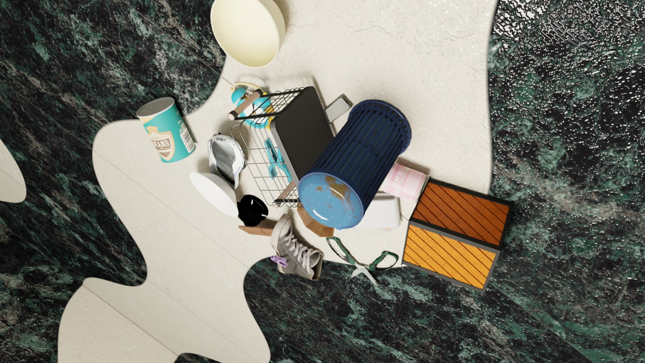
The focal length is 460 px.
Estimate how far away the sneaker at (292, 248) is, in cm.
128.9
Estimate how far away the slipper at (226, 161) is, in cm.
120.2
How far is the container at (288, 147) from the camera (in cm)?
97.3
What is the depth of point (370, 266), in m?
1.234
